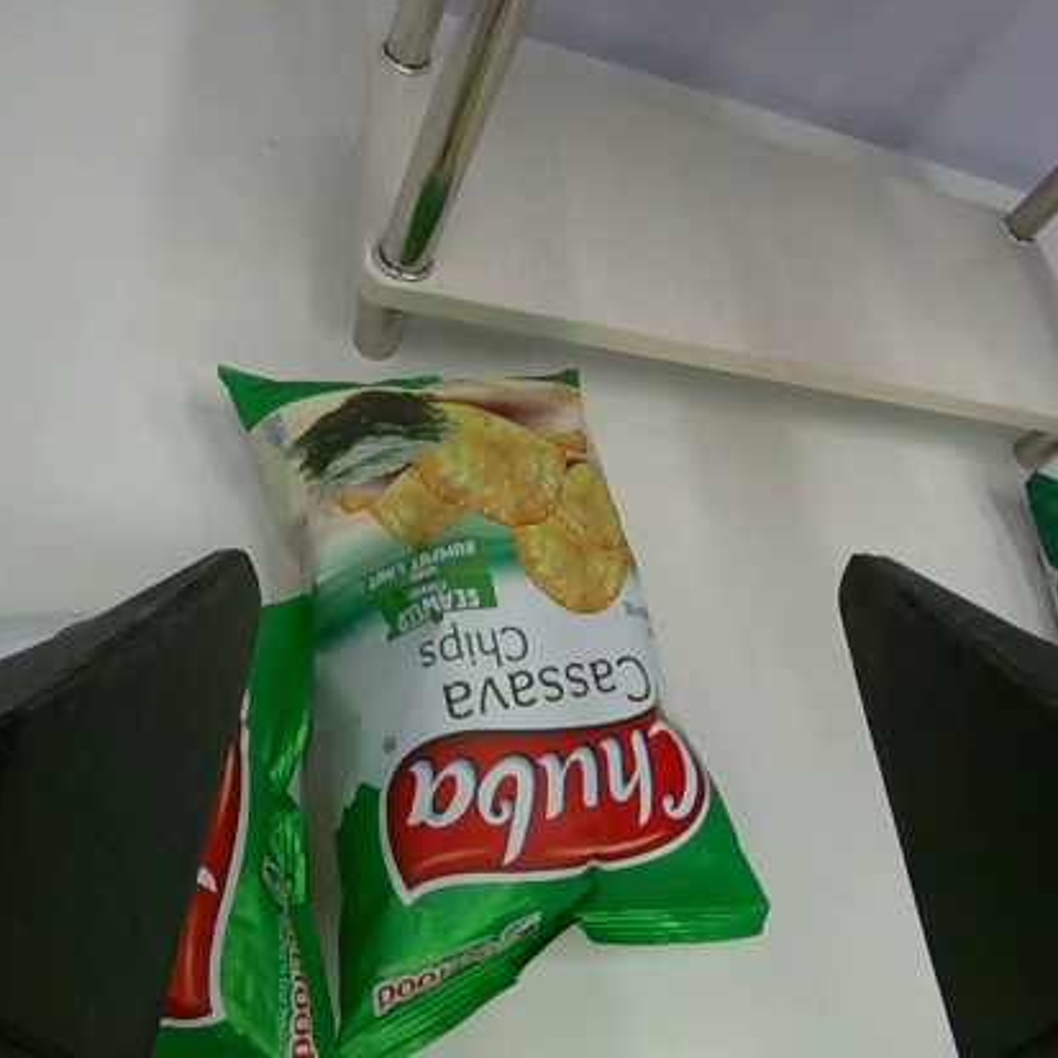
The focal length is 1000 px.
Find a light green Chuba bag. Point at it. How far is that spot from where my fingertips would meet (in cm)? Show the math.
Where the fingertips would meet: at (557, 582), depth ≈ 14.9 cm
Light green Chuba bag: at (500, 700), depth ≈ 35.9 cm
Ahead = object depth − fingertip depth = 35.9 − 14.9 = 21.0 cm
Right of the fingertips ≈ -2.3 cm
Down from the fingertips ≈ 7.0 cm
Straight-line distance = √(ahead² + right² + down²) = √(21.0² + (-2.3)² + 7.0²) = 22.3 cm
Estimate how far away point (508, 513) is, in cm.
40.0
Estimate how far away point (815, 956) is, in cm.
43.6
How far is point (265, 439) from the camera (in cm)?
41.8
